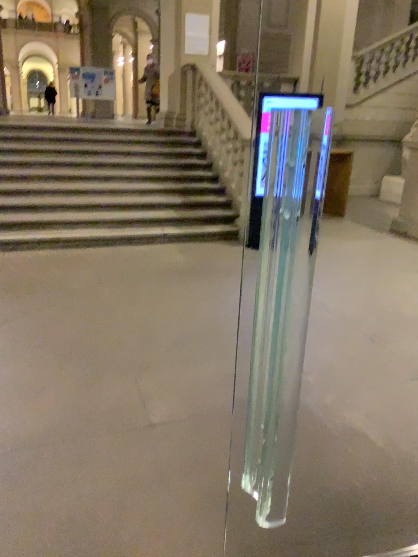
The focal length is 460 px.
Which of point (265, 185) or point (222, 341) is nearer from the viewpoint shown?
point (265, 185)

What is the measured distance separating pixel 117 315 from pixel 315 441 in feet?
6.47

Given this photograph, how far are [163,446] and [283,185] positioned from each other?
159 centimetres

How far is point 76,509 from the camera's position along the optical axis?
73.7 inches

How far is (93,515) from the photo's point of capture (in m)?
1.84

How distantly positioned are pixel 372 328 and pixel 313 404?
1.32 meters

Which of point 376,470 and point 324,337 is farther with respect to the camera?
point 324,337

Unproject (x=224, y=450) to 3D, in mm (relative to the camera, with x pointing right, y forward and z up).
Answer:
(79, 2252, -869)

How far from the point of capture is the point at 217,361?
10.2ft

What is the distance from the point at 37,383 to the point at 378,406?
2016 mm

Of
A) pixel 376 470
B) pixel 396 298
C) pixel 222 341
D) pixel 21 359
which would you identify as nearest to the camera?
pixel 376 470

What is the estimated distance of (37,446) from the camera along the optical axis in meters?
2.22

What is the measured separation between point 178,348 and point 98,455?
1.17 meters

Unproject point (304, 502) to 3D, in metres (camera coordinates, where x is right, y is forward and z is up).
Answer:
(0.41, 1.96, -0.98)

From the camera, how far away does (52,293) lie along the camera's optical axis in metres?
4.16

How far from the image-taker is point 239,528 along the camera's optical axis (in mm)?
1827

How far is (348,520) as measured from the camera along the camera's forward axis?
1885mm

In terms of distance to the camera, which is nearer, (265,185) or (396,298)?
(265,185)

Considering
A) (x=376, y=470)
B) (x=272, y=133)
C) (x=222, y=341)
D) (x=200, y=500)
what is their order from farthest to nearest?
(x=222, y=341) → (x=376, y=470) → (x=200, y=500) → (x=272, y=133)

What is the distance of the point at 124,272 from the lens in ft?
15.7

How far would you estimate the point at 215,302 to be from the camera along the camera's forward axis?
13.5 feet

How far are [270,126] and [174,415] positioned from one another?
1.81 metres

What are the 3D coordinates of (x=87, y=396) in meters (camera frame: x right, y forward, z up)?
(-0.69, 2.65, -0.71)
